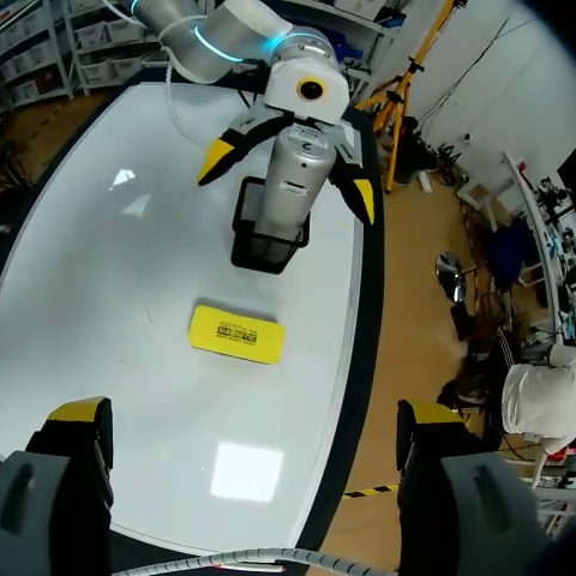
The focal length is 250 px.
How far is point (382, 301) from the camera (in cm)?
36.1
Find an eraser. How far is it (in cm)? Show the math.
Position in the image: (237, 333)
Endpoints: (189, 324), (283, 346)
Apparent size = sqrt((283 - 189)^2 + (346 - 324)^2) = 97 px
Real size: about 11.1 cm
Depth = focal length * real size / apparent size = 250 * 11.1 / 97 = 28.6 cm
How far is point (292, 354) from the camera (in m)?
0.317
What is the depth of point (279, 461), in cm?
27.6
